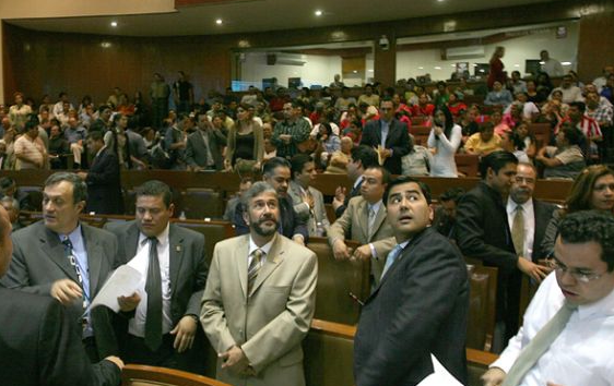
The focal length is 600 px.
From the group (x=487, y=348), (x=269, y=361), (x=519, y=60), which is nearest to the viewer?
(x=269, y=361)

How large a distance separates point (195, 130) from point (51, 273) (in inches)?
260

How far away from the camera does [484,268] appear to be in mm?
2825

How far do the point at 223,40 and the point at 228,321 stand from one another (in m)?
13.5

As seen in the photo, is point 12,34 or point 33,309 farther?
point 12,34

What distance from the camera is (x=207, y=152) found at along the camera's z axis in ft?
26.6

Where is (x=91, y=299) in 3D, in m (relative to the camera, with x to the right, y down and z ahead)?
(-0.87, 0.43, 2.35)

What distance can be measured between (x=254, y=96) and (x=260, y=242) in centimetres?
1096

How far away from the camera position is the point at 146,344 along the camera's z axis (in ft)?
7.92

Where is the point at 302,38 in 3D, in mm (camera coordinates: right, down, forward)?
(-124, -3664, 14318)

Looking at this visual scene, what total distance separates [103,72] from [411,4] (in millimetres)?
7995

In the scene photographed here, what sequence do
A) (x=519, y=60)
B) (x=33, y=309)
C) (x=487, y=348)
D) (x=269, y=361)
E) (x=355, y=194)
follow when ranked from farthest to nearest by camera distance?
1. (x=519, y=60)
2. (x=355, y=194)
3. (x=487, y=348)
4. (x=269, y=361)
5. (x=33, y=309)

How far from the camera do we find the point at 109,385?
63.1 inches

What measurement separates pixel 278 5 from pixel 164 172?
5345 millimetres

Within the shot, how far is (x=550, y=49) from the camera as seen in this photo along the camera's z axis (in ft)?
43.9

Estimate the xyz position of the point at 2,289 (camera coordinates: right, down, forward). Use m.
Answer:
(-0.74, 0.24, 1.41)

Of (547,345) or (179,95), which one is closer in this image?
(547,345)

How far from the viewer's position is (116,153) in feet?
18.6

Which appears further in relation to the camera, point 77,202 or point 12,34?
point 12,34

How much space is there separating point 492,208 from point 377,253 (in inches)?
25.3

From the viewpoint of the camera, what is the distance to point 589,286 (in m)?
1.51

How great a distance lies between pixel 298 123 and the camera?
7686 mm

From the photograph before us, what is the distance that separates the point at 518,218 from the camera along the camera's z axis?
3243mm
